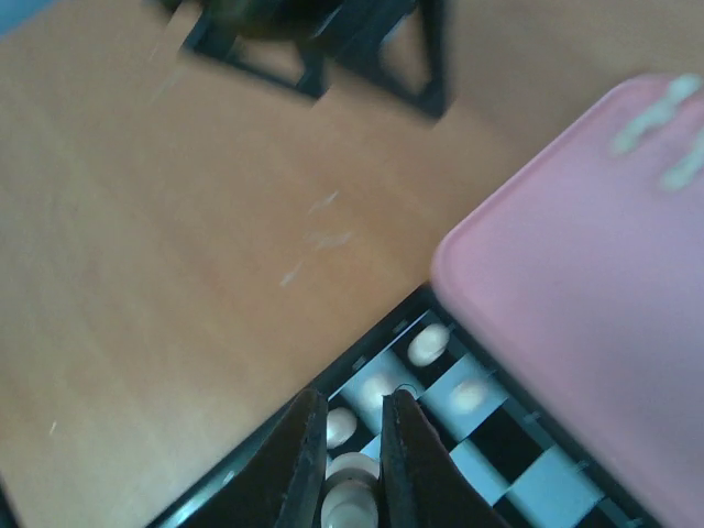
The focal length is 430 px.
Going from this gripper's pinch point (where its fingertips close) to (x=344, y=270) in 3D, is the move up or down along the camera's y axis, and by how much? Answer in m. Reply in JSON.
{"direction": "up", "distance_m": 0.029}

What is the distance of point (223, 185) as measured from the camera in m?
0.32

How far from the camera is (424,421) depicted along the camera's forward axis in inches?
2.92

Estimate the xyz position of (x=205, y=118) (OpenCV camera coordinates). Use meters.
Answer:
(-0.117, -0.115, 0.340)

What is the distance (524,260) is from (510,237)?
1.7 centimetres

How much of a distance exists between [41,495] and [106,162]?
23.3cm

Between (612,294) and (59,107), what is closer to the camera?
(612,294)

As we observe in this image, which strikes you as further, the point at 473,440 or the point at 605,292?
the point at 605,292

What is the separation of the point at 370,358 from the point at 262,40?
0.17 meters

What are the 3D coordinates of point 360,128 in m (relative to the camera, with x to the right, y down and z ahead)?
(0.006, -0.101, 0.323)

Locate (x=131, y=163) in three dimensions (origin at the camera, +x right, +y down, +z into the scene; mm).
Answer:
(-172, -78, 333)

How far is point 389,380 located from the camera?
0.804 ft

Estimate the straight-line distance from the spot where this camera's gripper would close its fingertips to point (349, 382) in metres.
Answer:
0.15

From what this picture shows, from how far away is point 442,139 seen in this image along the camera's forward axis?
31.2 cm

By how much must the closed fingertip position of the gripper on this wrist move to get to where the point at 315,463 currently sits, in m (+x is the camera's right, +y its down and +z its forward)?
(-0.007, -0.002, -0.026)

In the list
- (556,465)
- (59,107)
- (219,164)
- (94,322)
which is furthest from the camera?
(59,107)

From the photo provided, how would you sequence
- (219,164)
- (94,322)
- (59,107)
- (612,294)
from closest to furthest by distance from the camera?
(612,294), (94,322), (219,164), (59,107)

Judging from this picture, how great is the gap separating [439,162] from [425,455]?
26.8 centimetres

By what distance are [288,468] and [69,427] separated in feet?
0.93

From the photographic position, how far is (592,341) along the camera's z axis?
25.4 centimetres

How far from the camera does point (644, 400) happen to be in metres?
0.24

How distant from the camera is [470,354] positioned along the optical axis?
0.25m

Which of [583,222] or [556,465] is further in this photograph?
[583,222]

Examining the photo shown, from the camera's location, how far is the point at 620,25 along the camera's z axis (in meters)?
0.33

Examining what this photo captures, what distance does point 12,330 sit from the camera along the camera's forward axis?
296 mm

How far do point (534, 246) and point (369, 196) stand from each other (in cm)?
11.5

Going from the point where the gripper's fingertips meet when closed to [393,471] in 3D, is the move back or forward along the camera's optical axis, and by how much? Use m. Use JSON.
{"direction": "back", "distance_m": 0.030}
